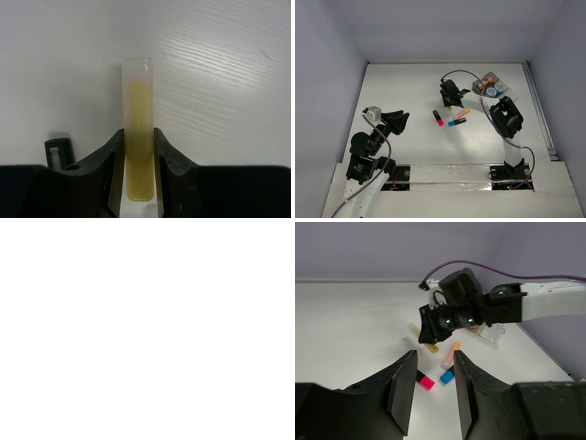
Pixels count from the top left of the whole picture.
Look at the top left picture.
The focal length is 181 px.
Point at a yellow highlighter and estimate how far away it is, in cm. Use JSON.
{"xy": [137, 100], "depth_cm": 13.9}
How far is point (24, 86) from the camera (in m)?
0.170
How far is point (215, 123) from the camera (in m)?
0.173
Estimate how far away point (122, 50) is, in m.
0.163
